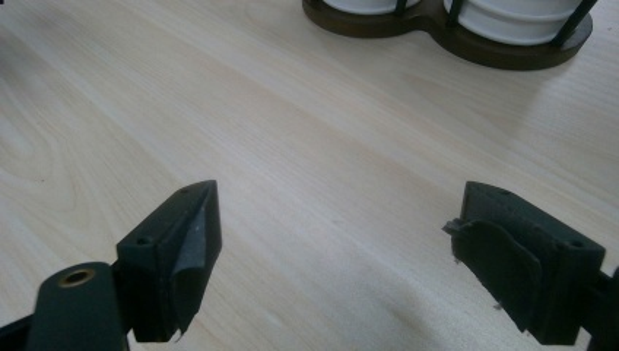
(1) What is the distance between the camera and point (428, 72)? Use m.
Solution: Roughly 0.208 meters from the viewpoint.
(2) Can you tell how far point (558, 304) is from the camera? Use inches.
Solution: About 2.6 inches from the camera.
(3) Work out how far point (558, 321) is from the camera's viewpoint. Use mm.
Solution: It's 66 millimeters away.
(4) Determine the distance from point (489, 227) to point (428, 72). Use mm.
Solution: Approximately 155 millimeters.
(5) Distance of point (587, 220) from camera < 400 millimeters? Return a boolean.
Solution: True
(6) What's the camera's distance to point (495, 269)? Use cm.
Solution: The camera is 7.9 centimeters from point (495, 269).
